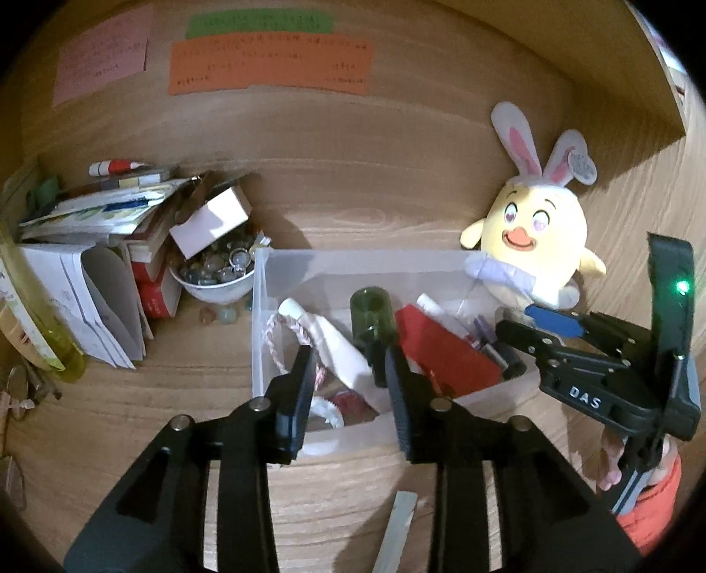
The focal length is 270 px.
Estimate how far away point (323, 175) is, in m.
0.286
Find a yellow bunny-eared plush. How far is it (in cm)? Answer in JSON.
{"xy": [535, 229], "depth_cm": 26.3}
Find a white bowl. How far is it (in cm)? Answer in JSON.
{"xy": [226, 293], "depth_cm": 23.1}
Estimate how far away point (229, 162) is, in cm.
24.6
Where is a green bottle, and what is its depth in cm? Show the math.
Position in the image: (373, 325)
Edge pixels: (353, 339), (397, 334)
Size in pixels = √((397 - 353)² + (339 - 334)²) = 44 px
Actual size ≈ 3.8 cm
Distance = focal length × actual size / size in pixels = 270 × 3.8 / 44 = 23.3 cm
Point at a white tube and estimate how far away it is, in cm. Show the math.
Position in the image: (339, 355)
Edge pixels: (325, 366), (350, 342)
Size in pixels = √((350 - 325)² + (366 - 342)²) = 35 px
Actual size ≈ 3.0 cm
Distance = focal length × actual size / size in pixels = 270 × 3.0 / 35 = 23.1 cm
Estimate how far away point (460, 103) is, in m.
0.254
